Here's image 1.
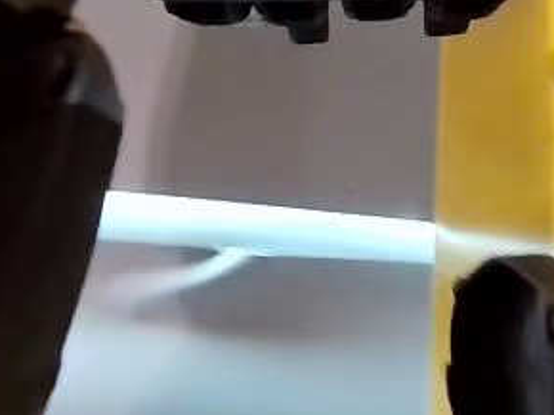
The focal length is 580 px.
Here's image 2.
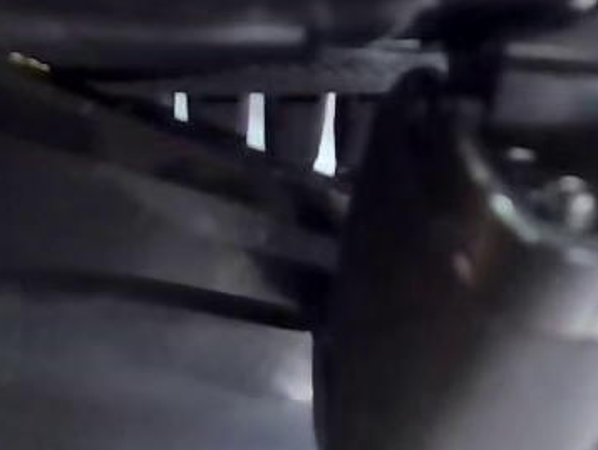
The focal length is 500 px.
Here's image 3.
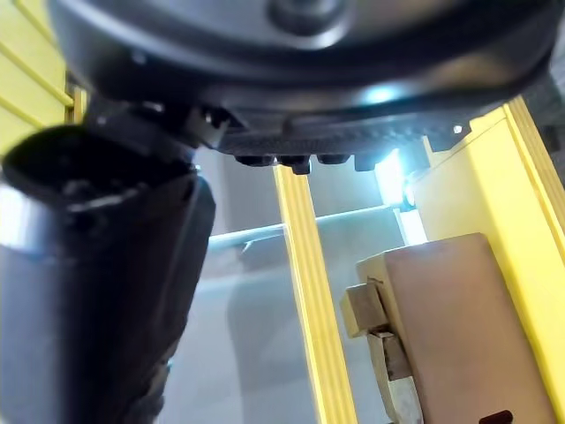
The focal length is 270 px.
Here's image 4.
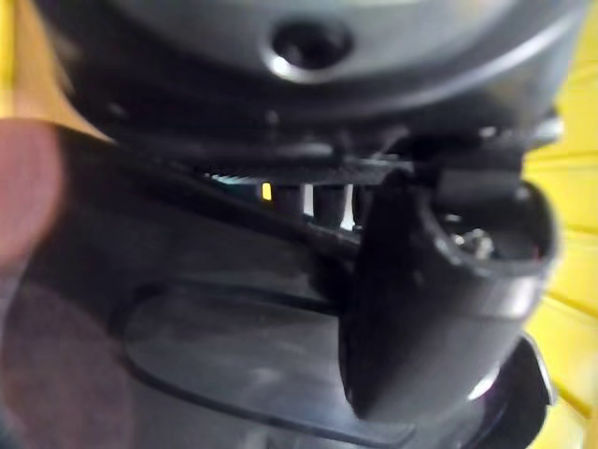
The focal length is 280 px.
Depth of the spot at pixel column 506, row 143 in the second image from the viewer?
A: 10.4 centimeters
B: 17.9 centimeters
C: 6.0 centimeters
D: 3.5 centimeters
C
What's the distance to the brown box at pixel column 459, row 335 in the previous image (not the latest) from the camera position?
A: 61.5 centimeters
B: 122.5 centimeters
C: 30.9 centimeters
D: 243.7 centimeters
A
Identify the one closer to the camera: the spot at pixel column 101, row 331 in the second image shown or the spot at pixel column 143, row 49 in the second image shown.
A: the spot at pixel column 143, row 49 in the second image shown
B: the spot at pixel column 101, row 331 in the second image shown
A
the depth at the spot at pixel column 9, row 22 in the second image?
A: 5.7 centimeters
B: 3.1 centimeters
A
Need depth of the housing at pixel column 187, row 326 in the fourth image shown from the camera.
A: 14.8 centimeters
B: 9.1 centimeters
B
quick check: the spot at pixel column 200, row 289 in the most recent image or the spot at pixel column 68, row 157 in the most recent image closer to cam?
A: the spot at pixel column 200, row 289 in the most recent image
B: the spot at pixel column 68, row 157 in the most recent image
B
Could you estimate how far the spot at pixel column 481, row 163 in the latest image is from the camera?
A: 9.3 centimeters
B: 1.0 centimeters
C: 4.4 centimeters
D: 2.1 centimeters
C
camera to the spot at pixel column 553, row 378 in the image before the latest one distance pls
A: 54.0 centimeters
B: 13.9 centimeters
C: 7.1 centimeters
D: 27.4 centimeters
A
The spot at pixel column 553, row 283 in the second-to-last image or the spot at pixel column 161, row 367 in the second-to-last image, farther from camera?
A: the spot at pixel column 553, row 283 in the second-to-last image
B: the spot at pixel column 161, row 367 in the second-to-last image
A
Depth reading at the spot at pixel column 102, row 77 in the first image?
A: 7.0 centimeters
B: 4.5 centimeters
A
